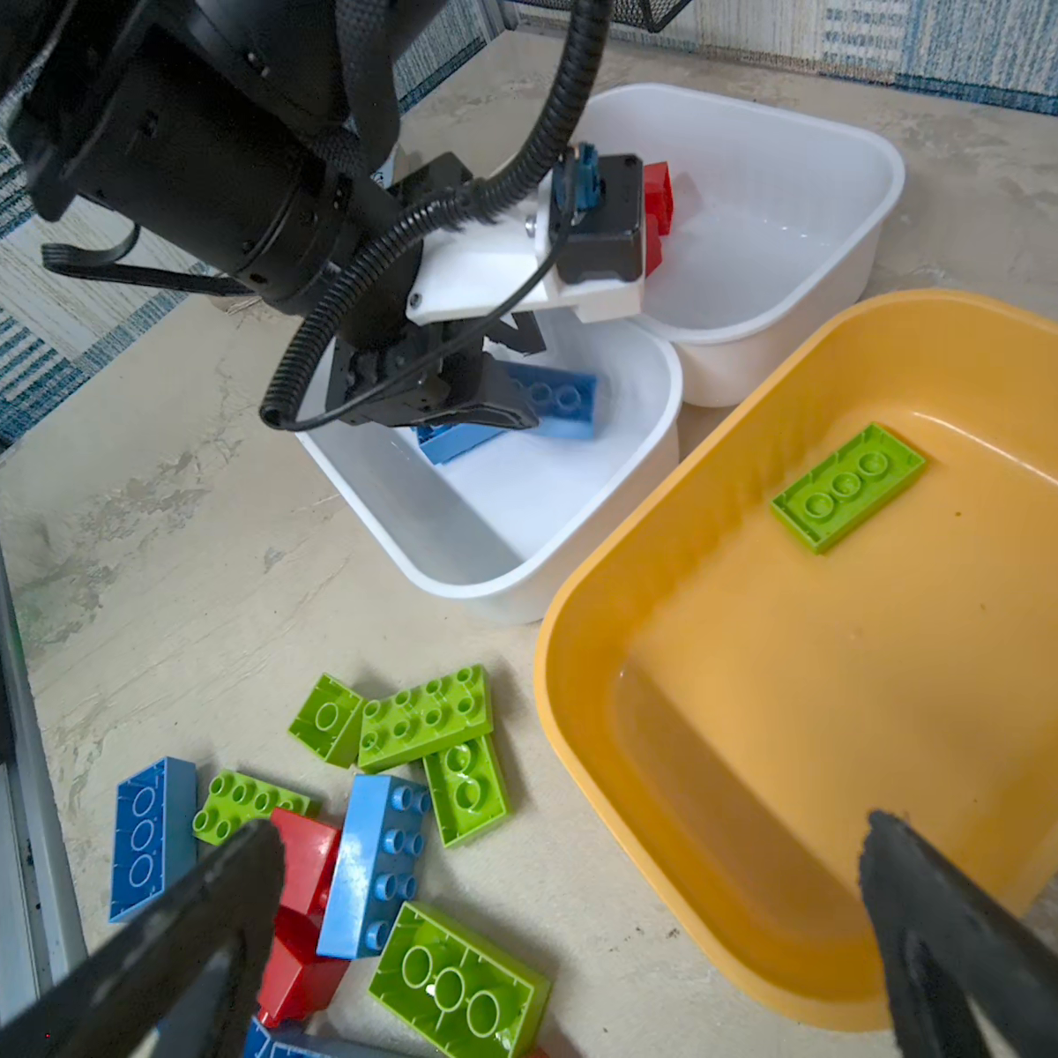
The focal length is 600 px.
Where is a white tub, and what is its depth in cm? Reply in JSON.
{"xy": [789, 185], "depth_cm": 36.8}
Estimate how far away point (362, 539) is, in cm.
37.9
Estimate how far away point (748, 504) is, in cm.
28.9
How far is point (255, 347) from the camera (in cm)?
52.4
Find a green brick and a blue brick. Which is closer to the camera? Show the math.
Green brick: pixel (830, 501), depth ≈ 27.9 cm
Blue brick: pixel (383, 843), depth ≈ 25.2 cm
Depths: 25.2 < 27.9
Answer: blue brick
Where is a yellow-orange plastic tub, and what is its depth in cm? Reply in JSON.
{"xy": [954, 674], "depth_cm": 24.1}
